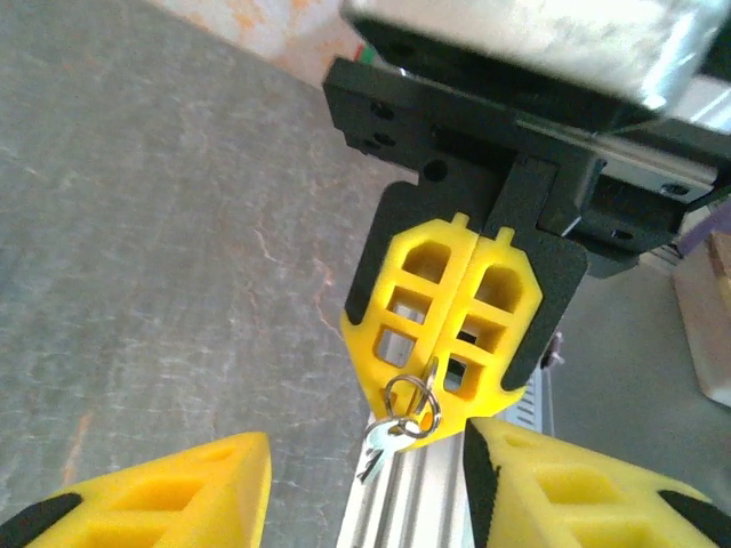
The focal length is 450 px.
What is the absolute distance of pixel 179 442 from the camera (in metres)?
0.310

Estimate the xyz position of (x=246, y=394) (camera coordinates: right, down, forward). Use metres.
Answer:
(-0.088, 0.093, 0.348)

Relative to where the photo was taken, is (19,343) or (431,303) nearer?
(431,303)

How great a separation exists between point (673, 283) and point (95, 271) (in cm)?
76.5

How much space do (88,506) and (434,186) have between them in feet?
0.297

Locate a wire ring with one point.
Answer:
[411,400]

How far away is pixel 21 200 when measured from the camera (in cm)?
37.7

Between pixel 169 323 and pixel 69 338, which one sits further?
pixel 169 323

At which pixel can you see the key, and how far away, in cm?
[383, 443], 11.5 cm

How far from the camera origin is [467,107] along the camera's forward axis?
10.6 cm

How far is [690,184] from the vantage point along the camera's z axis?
105 millimetres

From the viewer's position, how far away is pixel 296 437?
0.342 m

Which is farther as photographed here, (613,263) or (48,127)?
(48,127)

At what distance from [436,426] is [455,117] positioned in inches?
2.97

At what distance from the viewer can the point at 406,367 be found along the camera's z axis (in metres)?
0.114

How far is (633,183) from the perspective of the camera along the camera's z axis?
114 millimetres

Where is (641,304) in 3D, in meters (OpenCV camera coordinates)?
(0.390, 0.041, 0.618)

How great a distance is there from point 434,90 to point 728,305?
2.095 ft

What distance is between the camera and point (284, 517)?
306mm
